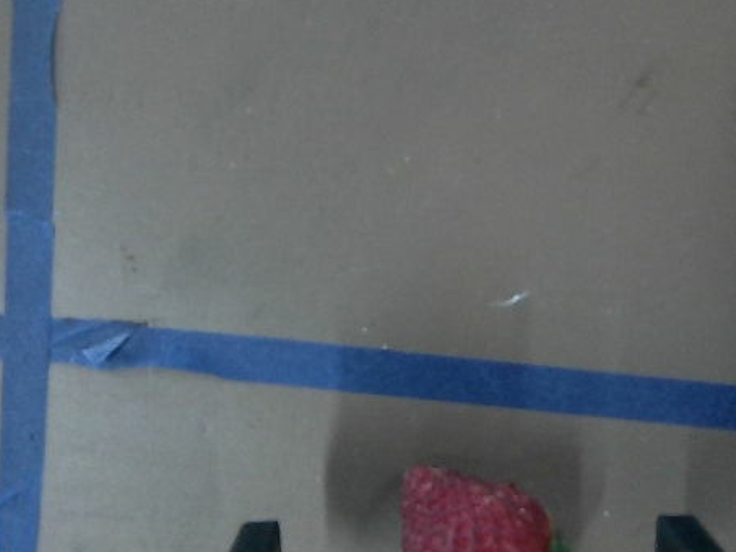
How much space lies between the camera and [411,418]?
0.163 metres

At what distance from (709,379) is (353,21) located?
0.106 metres

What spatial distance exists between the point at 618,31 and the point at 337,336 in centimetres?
8.6

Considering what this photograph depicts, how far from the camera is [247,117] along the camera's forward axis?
15.8cm

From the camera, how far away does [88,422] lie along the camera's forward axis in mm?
167

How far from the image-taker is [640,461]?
0.161 m

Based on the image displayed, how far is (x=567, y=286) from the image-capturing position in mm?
158

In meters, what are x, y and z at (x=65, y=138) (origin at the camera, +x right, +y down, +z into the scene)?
(-0.063, -0.029, 0.160)

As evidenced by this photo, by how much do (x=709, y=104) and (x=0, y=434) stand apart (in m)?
0.166

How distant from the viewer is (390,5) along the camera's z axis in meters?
0.153

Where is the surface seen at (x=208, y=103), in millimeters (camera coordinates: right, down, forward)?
(-33, -36, 158)

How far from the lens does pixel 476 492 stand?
0.147m

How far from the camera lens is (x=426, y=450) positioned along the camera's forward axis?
0.537 ft

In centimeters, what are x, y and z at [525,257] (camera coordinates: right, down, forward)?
(3.3, -0.4, 15.7)

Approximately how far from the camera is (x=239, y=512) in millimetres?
168

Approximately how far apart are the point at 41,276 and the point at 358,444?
7.6 centimetres

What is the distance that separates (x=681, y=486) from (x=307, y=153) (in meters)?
0.108
